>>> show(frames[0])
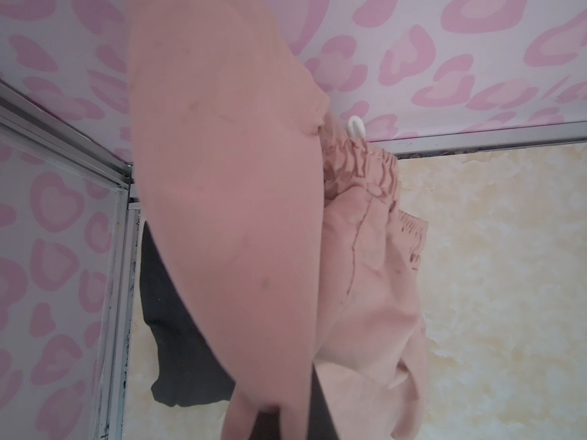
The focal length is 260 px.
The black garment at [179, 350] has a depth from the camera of 12.0 in.
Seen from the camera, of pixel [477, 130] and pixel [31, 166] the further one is pixel [477, 130].
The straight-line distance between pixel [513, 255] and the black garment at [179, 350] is 16.5 in.
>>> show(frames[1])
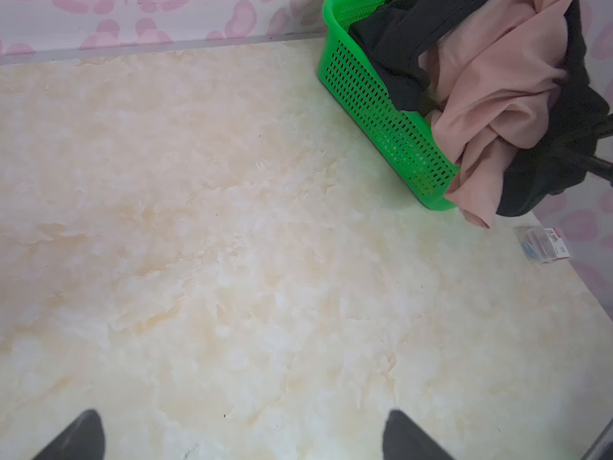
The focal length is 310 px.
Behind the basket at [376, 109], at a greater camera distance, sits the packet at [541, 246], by 3.2 in.
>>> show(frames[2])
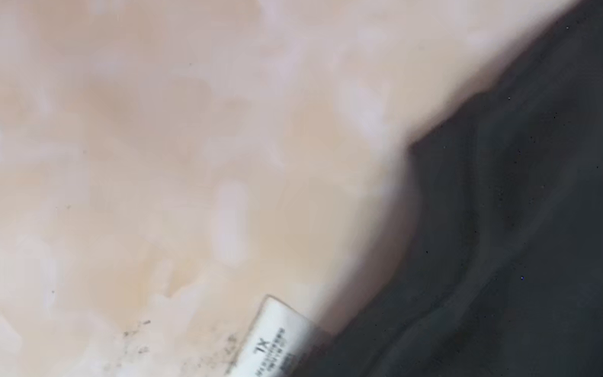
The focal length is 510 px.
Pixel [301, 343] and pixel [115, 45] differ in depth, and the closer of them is pixel [115, 45].
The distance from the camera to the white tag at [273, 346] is 7.1 in.
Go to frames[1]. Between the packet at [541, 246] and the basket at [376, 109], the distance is 13.1 in.
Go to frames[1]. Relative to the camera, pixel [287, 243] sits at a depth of 15.8 in.
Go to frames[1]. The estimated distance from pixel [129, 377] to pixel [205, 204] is 7.7 in.
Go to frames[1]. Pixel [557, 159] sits 15.8 in from the camera.
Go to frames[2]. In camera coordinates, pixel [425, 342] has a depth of 8.0 in.
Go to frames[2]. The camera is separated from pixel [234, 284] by 6.9 in.
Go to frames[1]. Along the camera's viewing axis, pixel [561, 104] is 15.3 in out.
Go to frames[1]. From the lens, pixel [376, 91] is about 19.0 in away.
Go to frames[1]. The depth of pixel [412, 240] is 19.6 in.
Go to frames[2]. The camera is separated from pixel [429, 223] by 8.0 in.
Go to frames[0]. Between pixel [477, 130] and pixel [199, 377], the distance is 18.4 in.
